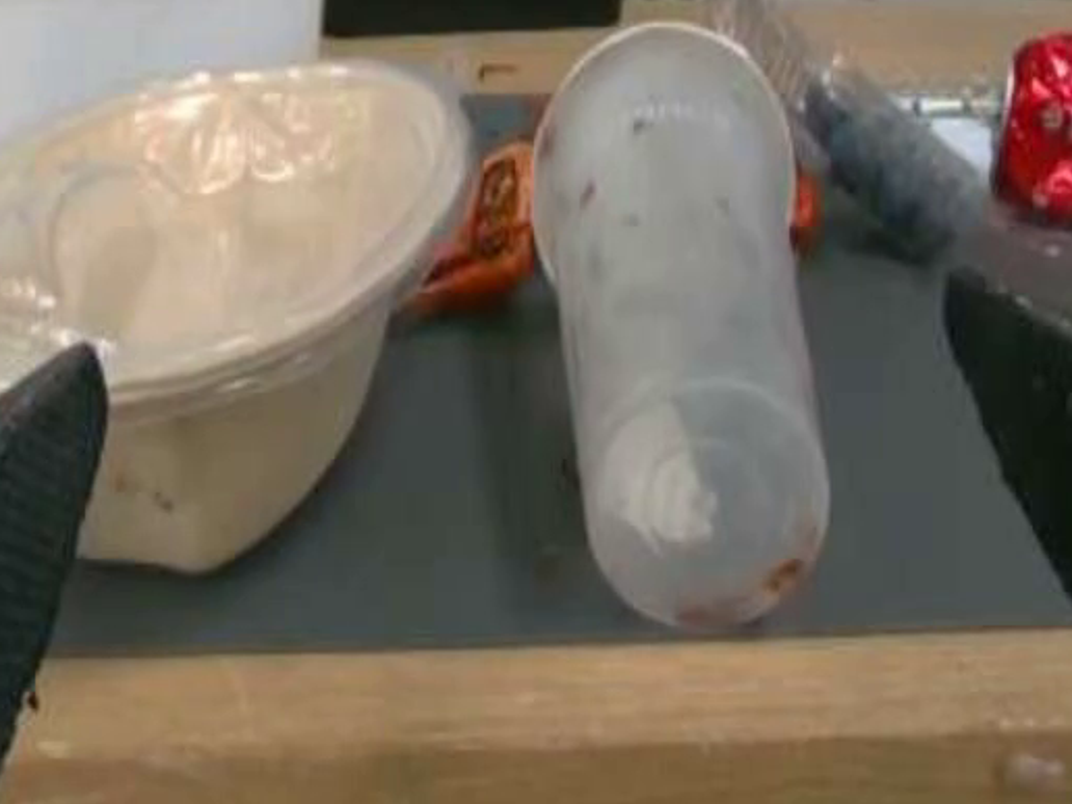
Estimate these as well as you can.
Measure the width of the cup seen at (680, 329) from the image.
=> 6.1cm
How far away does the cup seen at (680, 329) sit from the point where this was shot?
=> 23.7cm
